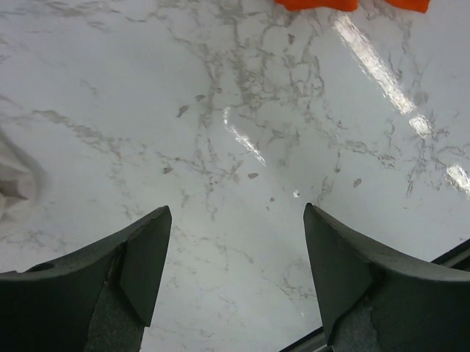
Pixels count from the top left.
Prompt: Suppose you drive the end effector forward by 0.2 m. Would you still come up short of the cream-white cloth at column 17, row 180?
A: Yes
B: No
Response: B: No

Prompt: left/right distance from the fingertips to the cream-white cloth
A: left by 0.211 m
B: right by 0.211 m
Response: A: left by 0.211 m

